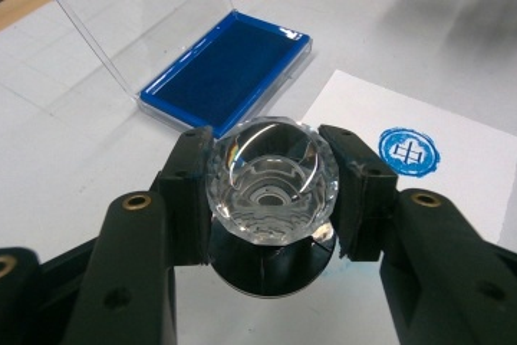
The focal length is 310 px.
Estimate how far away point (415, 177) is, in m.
0.212
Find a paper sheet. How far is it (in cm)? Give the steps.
Position in the image: (451, 155)
Edge pixels: (324, 86), (510, 193)
Span in the image = √((510 − 324)² + (193 − 86)²) = 215 px
Actual span ≈ 15.0 cm
Distance from the camera = focal length × actual span ÷ span in the image = 310 × 15.0 ÷ 215 = 21.6 cm
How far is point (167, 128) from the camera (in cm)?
24.8
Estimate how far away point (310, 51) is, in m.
0.285
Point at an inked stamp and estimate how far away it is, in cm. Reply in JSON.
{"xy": [410, 154], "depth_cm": 22.2}
